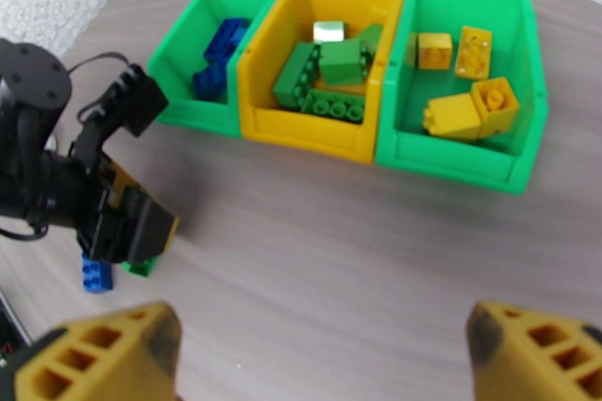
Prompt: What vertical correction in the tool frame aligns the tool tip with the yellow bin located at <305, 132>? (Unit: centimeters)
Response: You'd move 2.9 cm down.

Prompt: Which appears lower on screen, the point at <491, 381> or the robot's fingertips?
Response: The point at <491, 381> is lower in the shot.

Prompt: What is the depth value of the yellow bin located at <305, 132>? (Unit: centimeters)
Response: It's about 28.0 cm away.

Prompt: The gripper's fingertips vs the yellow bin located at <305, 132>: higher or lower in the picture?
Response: The gripper's fingertips are lower in the picture.

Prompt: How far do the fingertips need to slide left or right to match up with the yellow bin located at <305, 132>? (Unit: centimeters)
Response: Around 1.9 cm to the left.

